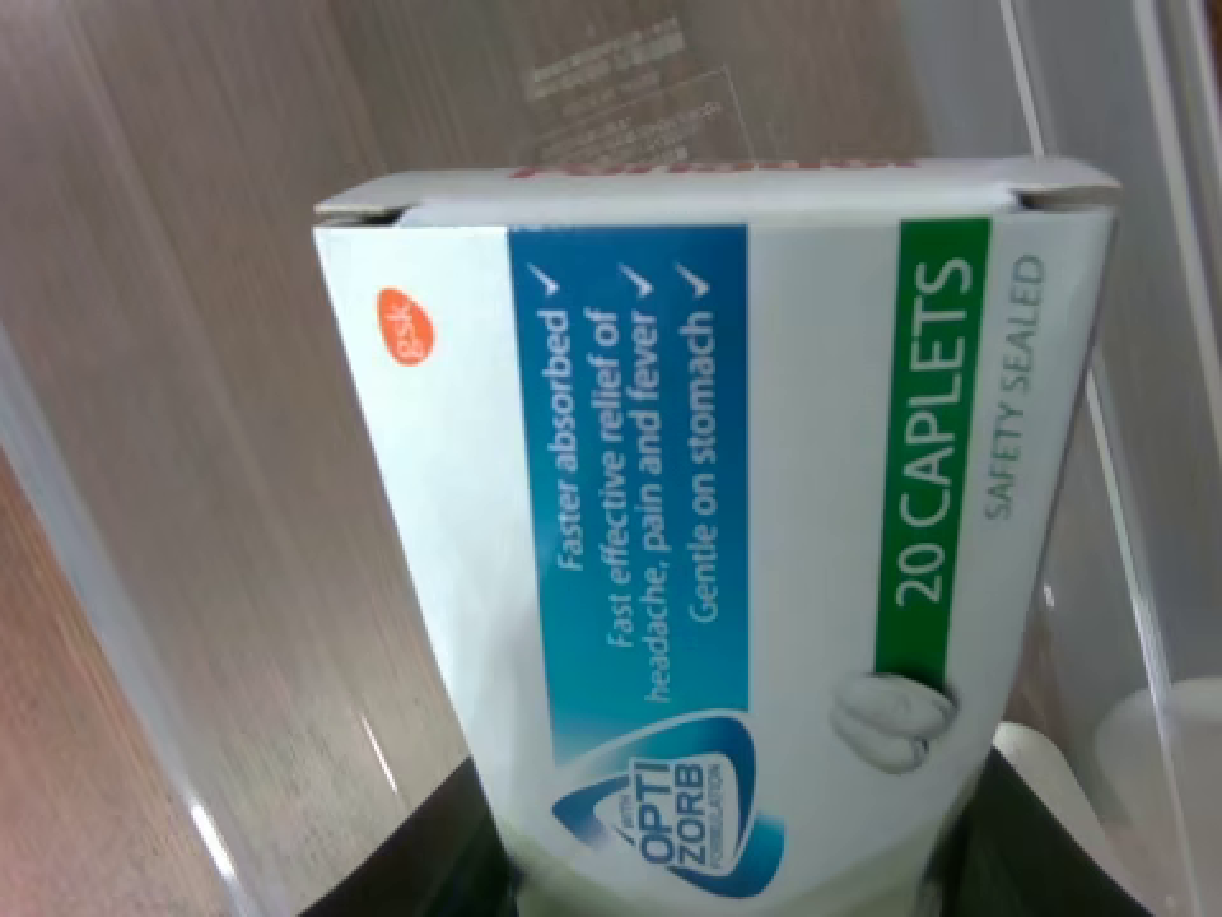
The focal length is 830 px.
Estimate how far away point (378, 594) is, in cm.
21.0
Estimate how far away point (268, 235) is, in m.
0.192
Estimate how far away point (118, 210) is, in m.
0.197
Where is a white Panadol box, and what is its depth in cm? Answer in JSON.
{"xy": [716, 370], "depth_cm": 5.5}
